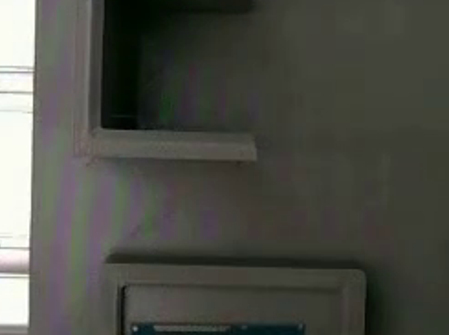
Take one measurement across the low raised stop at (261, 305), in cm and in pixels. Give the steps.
Real span ≈ 5.6 cm
Opposite edges: (106, 302), (364, 308)
Span in pixels = sqrt((364 - 106)^2 + (308 - 302)^2) = 258 px
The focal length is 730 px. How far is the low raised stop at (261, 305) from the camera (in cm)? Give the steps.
Depth = focal length * real span / span in pixels = 730 * 5.6 / 258 = 15.8 cm
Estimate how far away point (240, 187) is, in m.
0.17
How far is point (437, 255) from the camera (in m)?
0.17
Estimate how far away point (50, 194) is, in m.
0.17
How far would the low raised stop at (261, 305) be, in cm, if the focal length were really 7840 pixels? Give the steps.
Depth = focal length * real span / span in pixels = 7840 * 5.6 / 258 = 170.2 cm
